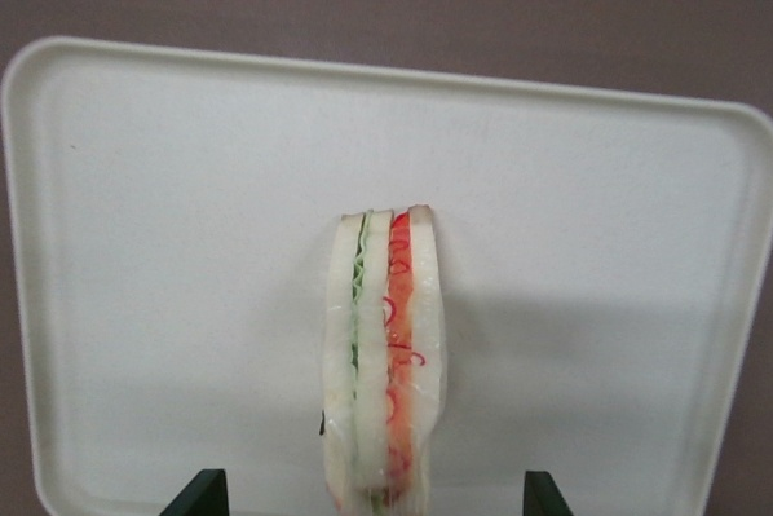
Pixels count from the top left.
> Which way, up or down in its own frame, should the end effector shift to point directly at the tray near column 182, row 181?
up
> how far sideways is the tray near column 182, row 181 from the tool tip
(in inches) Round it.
4 in to the left
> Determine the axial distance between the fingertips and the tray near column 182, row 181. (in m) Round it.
0.11 m
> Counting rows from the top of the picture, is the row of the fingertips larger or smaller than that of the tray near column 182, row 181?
larger
